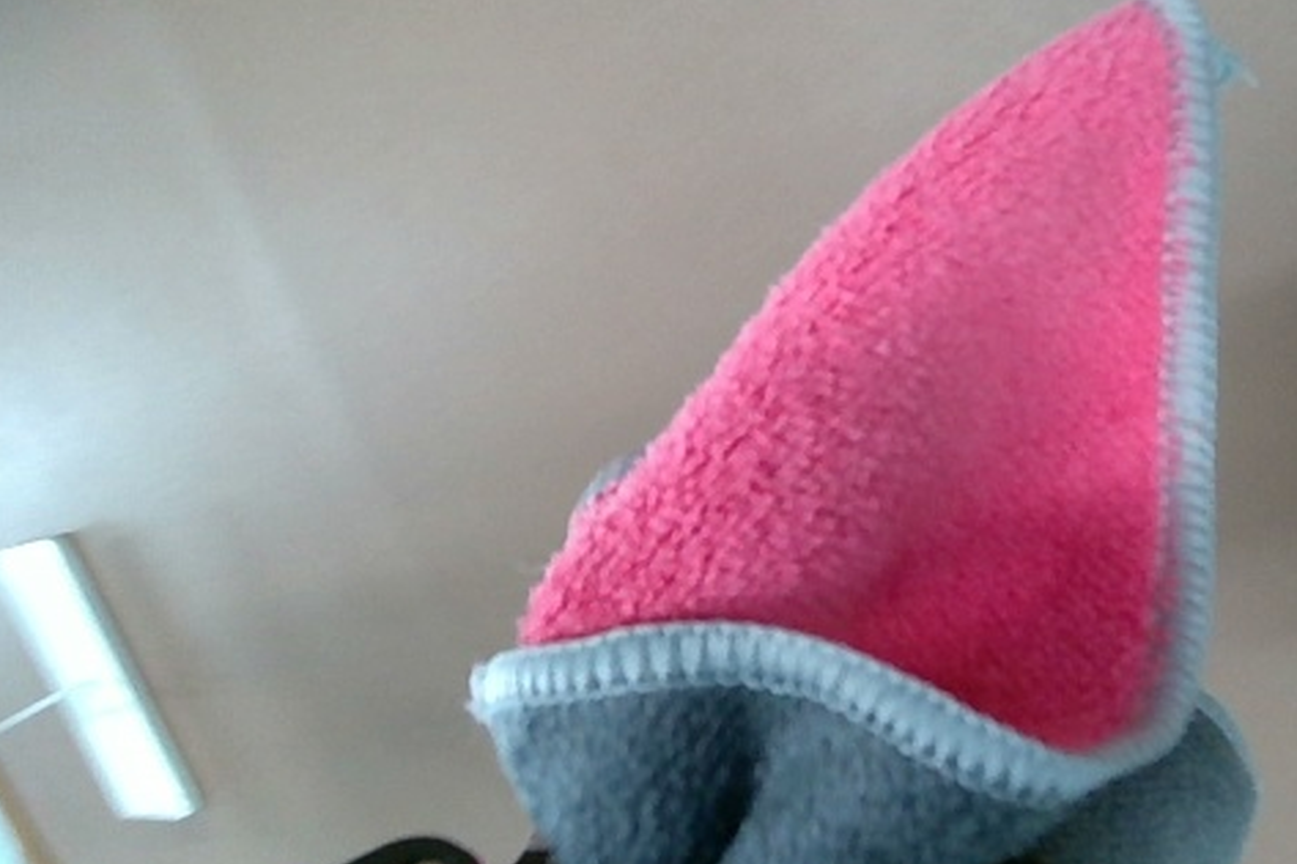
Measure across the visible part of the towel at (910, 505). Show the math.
Actual size ≈ 6.9 cm
Edge pixels: (574, 516), (1212, 497)
Size in pixels = √((1212 - 574)² + (516 - 497)²) = 638 px
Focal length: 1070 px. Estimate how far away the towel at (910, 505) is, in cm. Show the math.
Depth = focal length · actual size / size in pixels = 1070 · 6.9 / 638 = 11.6 cm
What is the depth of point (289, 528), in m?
0.64
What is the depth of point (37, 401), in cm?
73.5
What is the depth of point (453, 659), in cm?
60.7
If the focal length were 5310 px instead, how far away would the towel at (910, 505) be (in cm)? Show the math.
Depth = focal length · actual size / size in pixels = 5310 · 6.9 / 638 = 57.4 cm
